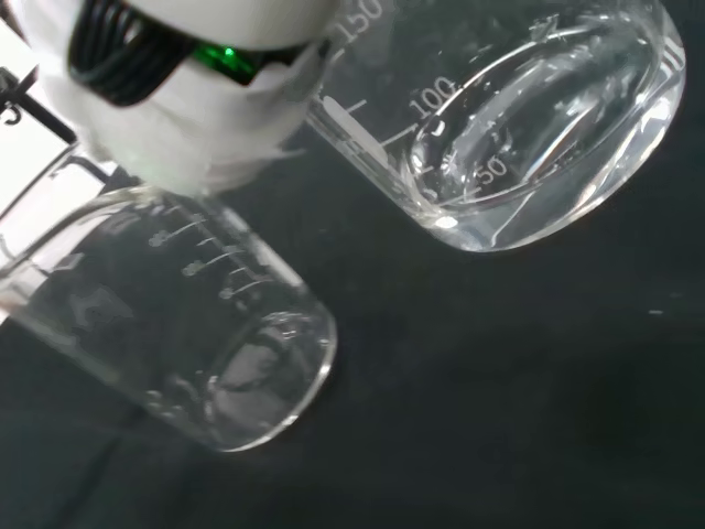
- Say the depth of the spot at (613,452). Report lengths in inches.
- Looks like 5.8 inches.
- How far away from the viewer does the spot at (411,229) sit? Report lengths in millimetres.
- 246 millimetres.
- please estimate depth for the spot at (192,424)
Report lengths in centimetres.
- It's about 21.0 centimetres away.
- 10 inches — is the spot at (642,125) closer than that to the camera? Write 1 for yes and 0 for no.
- 1
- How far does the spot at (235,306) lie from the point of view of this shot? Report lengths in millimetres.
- It's 203 millimetres away.
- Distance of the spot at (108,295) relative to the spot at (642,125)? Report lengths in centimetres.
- approx 15.9 centimetres
